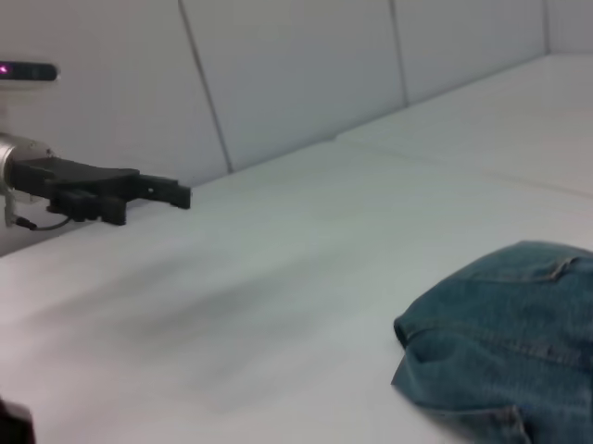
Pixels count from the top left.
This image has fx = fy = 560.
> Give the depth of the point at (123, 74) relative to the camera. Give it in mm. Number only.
867
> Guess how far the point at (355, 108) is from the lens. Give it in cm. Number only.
107.0
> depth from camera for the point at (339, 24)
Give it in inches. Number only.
39.6
